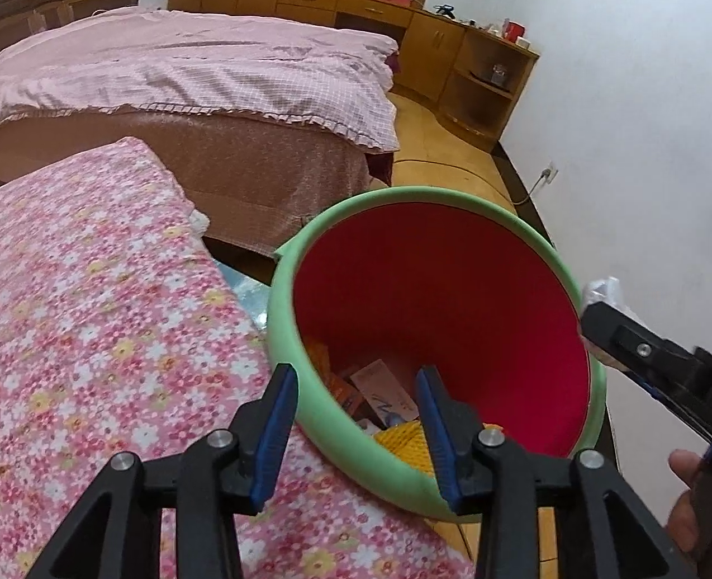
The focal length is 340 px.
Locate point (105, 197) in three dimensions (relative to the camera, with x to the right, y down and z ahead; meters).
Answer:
(-0.202, -0.073, 0.217)

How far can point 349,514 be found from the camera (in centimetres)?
12.5

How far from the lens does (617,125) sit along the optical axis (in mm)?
908

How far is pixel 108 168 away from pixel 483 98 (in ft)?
8.03

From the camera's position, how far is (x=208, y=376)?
0.15m

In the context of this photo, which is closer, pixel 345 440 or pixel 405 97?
pixel 345 440

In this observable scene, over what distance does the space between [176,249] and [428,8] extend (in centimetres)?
328.6

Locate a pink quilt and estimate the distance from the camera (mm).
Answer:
(170, 66), 621 mm

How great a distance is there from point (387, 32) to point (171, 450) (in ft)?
9.91

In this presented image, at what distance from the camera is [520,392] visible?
0.29 meters

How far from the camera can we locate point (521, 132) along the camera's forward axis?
172.1 cm

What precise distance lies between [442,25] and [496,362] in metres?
2.72

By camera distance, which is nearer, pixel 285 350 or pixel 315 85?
pixel 285 350

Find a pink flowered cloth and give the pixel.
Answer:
[58,363]

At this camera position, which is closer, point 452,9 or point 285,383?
point 285,383

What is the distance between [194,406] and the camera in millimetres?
140

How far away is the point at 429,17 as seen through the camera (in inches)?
79.56

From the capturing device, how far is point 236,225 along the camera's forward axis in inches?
29.13

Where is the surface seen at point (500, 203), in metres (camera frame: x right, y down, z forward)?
(0.757, -0.451, 1.655)
